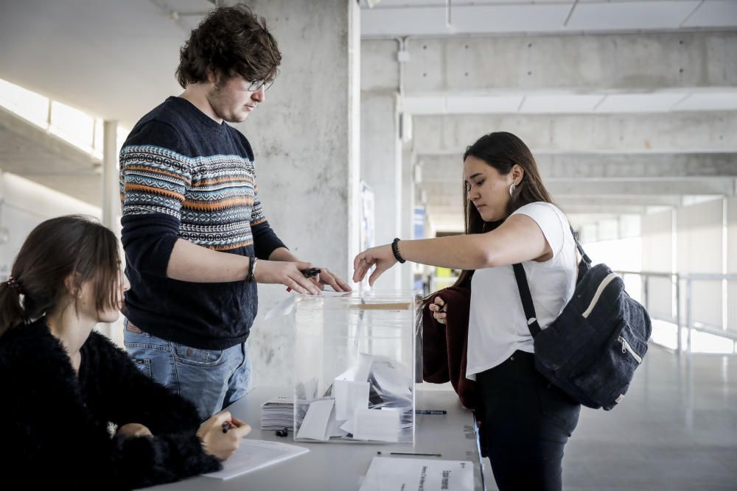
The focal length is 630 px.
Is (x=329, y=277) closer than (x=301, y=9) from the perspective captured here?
Yes

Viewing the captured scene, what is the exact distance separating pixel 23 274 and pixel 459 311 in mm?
1144

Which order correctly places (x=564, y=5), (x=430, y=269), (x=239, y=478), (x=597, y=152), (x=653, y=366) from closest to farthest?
(x=239, y=478), (x=564, y=5), (x=653, y=366), (x=597, y=152), (x=430, y=269)

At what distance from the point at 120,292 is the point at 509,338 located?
97 cm

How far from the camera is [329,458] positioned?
1.35 metres

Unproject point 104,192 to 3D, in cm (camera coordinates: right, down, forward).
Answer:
(-397, -80, 944)

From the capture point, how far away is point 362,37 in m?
6.46

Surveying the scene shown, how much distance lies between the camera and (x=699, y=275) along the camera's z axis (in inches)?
316

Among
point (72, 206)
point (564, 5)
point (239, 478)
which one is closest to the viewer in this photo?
point (239, 478)

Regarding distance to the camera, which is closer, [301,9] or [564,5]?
[301,9]

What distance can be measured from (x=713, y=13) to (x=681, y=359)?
411 cm

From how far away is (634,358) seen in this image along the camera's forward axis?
1.59 meters

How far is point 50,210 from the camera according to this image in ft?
37.5

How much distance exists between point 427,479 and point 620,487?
100 inches

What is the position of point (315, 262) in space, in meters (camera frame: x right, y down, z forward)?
(-0.29, 0.09, 3.46)

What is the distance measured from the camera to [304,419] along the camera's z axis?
1482 millimetres

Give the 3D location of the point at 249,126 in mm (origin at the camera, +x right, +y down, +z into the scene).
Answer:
(-662, -664, 3494)

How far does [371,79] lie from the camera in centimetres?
671

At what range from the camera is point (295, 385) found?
59.5 inches

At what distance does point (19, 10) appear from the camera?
5137 mm

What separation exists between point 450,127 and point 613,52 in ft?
11.9

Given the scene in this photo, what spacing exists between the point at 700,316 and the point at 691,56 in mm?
7214

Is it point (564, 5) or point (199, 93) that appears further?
point (564, 5)
